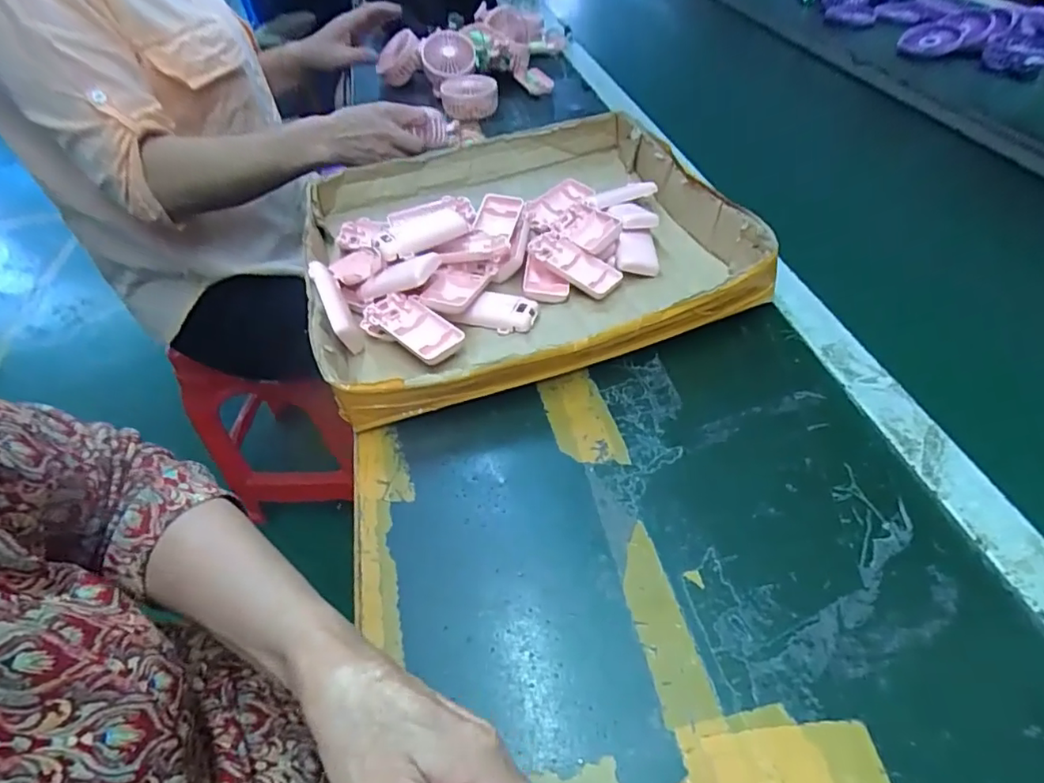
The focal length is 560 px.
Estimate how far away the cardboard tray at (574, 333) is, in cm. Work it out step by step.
Opposite edges: (312, 349), (765, 222)
True size ≈ 48.6 cm
Size in the image = sqrt((765 - 312)^2 + (349 - 222)^2) = 470 px
Distance = focal length * true size / size in the image = 560 * 48.6 / 470 = 57.9 cm
